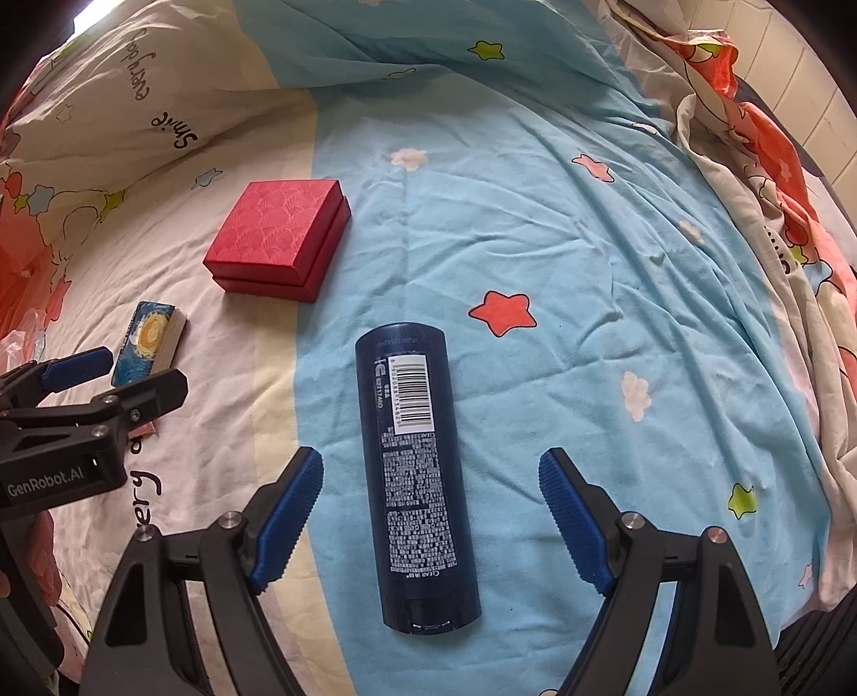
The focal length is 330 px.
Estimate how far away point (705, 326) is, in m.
0.161
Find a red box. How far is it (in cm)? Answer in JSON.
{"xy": [275, 245], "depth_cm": 15.1}
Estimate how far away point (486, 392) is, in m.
0.158
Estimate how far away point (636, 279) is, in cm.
17.3
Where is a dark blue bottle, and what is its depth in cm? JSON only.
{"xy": [418, 508], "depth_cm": 11.7}
